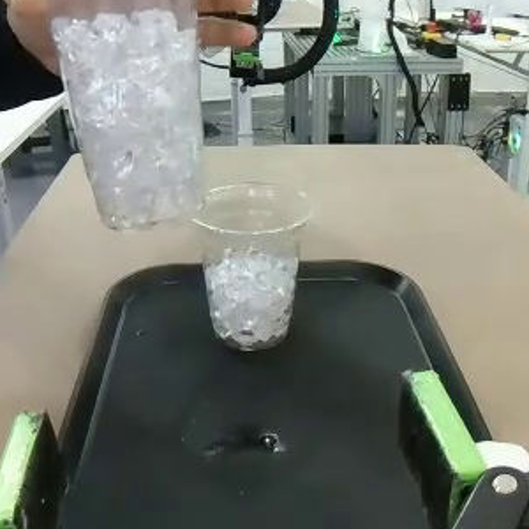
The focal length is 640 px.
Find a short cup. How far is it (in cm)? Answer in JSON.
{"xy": [249, 270], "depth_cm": 43.3}
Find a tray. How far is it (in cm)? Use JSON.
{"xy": [351, 485], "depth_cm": 34.6}
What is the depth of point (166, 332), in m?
0.503
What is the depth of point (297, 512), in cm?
33.1
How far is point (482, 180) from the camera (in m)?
0.783
